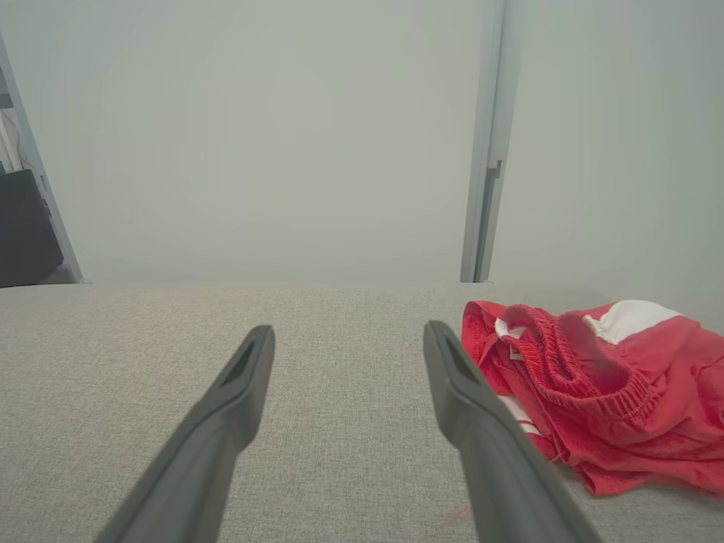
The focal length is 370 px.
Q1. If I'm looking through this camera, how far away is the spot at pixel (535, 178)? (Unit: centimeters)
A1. 80.5 cm

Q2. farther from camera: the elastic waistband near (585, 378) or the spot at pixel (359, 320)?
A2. the spot at pixel (359, 320)

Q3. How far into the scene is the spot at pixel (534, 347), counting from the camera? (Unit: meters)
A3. 0.292 m

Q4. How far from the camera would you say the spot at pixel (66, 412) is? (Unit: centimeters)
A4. 29.6 cm

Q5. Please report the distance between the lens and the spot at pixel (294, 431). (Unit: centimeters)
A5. 27.9 cm

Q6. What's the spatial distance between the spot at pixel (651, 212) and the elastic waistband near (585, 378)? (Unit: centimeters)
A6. 74.2 cm

